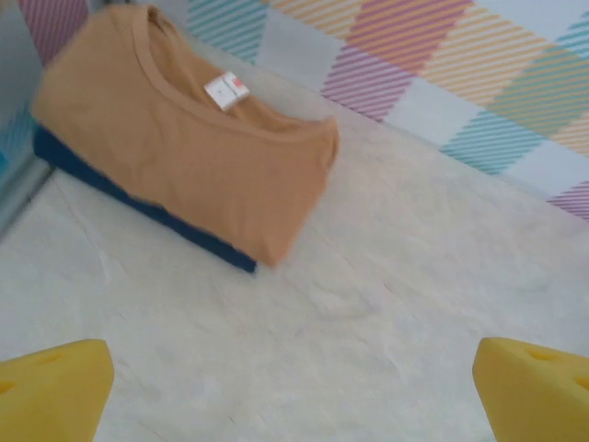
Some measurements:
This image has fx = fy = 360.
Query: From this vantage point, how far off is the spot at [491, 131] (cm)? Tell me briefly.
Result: The camera sees the spot at [491, 131] at a depth of 42.8cm.
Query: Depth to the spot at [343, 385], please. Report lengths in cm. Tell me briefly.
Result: The camera is separated from the spot at [343, 385] by 31.3cm.
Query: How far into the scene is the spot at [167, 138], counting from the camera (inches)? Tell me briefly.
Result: The distance from the camera to the spot at [167, 138] is 11.2in.
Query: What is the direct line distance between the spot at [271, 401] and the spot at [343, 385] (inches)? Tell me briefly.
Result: The distance from the spot at [271, 401] to the spot at [343, 385] is 2.6in.
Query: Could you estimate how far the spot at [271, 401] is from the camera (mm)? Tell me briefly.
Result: Along the camera's viewing axis, the spot at [271, 401] is 292mm out.
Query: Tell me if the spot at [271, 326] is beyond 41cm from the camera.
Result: No.
